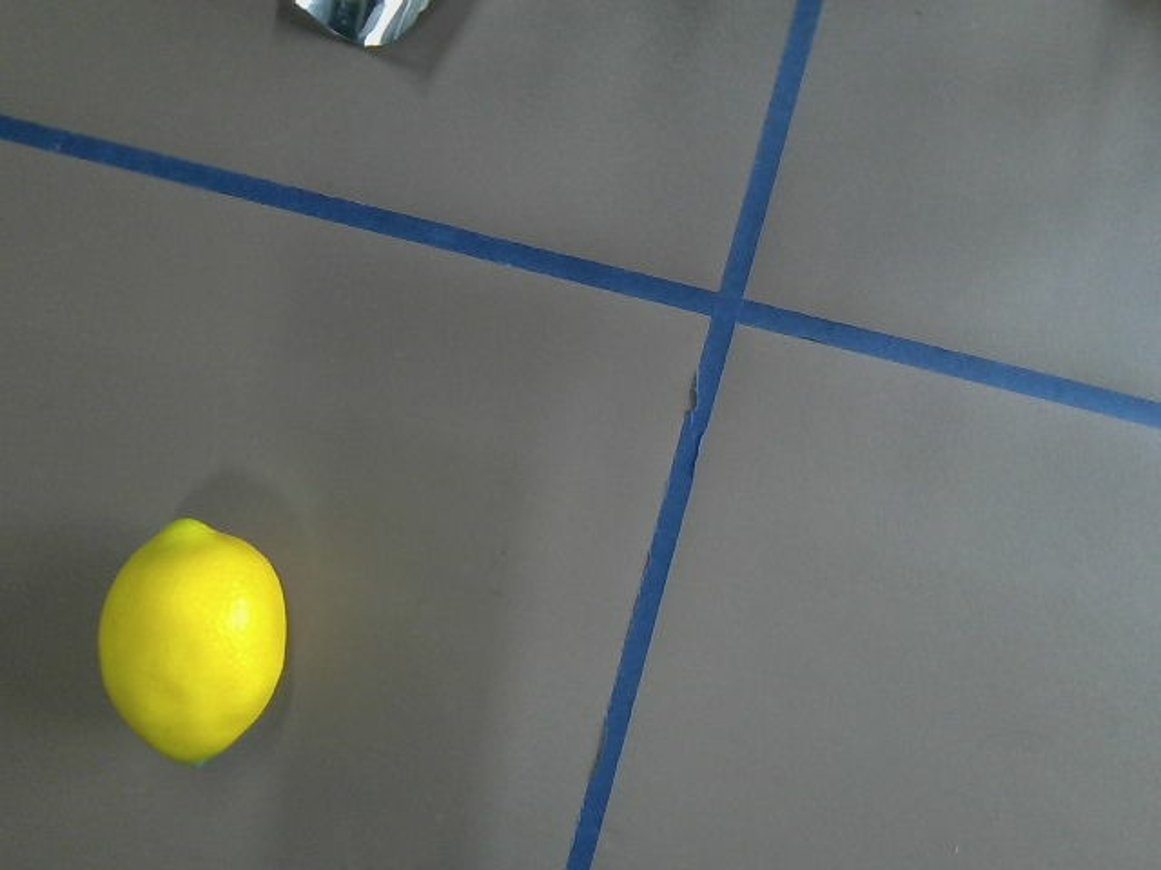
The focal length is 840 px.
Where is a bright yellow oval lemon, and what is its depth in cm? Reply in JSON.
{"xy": [191, 640], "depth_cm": 29.8}
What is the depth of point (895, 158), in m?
0.34
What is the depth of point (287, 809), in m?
0.36
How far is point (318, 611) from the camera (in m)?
0.35
